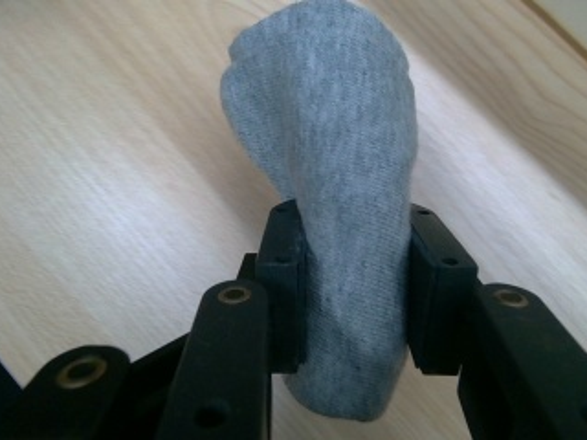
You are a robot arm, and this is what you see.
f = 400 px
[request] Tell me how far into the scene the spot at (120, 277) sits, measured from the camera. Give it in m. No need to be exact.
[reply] 0.14 meters.
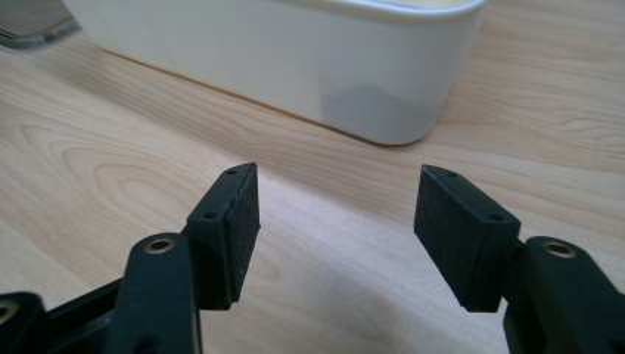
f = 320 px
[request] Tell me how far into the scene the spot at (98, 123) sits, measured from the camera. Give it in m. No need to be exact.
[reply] 0.20 meters.
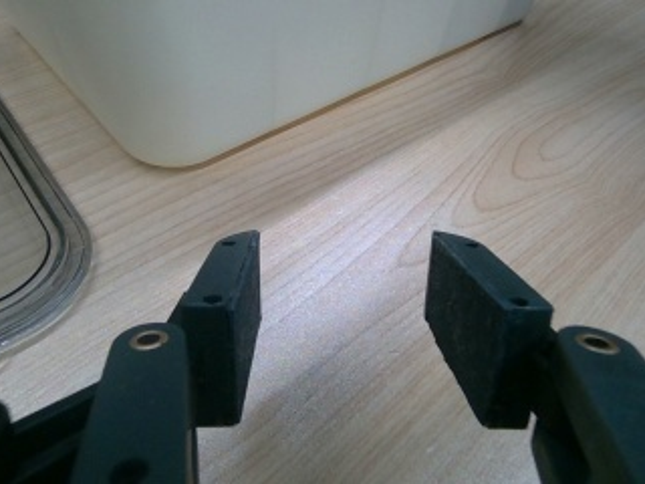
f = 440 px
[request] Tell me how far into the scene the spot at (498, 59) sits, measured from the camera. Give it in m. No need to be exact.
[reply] 0.26 meters.
